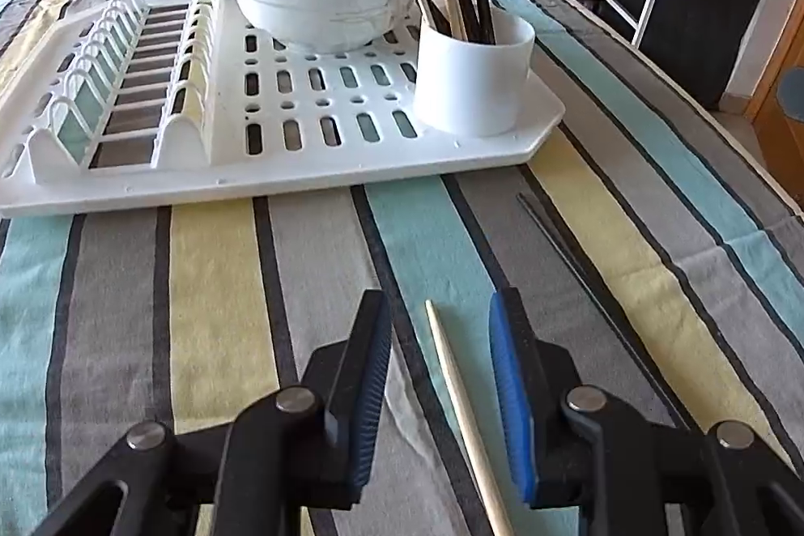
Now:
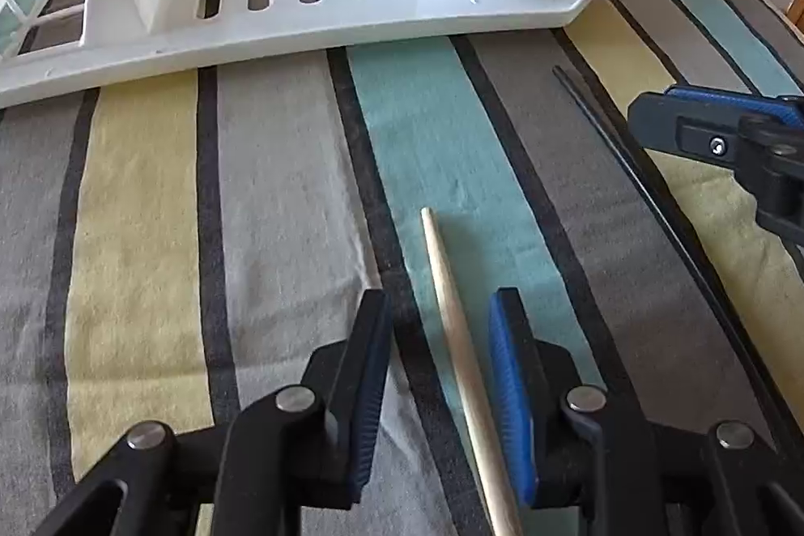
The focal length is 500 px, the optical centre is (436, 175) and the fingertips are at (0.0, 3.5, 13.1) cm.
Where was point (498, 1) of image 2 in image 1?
[475, 144]
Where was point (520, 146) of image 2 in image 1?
[492, 256]
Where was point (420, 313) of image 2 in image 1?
[428, 369]
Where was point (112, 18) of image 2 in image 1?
[181, 151]
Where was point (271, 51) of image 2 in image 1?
[309, 186]
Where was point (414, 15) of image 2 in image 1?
[413, 160]
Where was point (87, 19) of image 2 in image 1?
[160, 150]
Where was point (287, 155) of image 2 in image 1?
[329, 265]
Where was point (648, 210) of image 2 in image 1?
[587, 296]
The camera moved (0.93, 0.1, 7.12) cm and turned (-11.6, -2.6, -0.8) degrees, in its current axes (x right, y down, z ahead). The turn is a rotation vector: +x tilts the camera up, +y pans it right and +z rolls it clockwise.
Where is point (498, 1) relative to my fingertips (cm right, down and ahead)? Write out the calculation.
In image 1: (475, 144)
Lens distortion: too large to triangulate
Estimated depth ≈ 20.9 cm
Right of the camera ≈ 2.7 cm
Down from the camera ≈ -7.7 cm
Offset = (right, down, depth) − fingertips = (2.7, -7.7, 20.9) − (0.0, 3.5, 13.1) = (2.7, -11.2, 7.8) cm
Between the fingers? no
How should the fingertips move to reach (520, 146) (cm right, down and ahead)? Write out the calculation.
In image 1: (492, 256)
Lens distortion: small
Corrected for the turn = (492, 256) rotated by (11.6, 2.6, 0.8) degrees = (514, 155)
Parallax in y = 155 − 146 = 9 px, too small to triangulate
Estimated depth ≈ 17.4 cm
Right of the camera = (x − centre x) × depth / focal length = (520 − 436) × 17.4 / 500 = 2.9 cm
Down from the camera = (y − centre y) × depth / focal length = (146 − 175) × 17.4 / 500 = -1.0 cm
Offset = (right, down, depth) − fingertips = (2.9, -1.0, 17.4) − (0.0, 3.5, 13.1) = (2.9, -4.5, 4.3) cm
Between the fingers? no
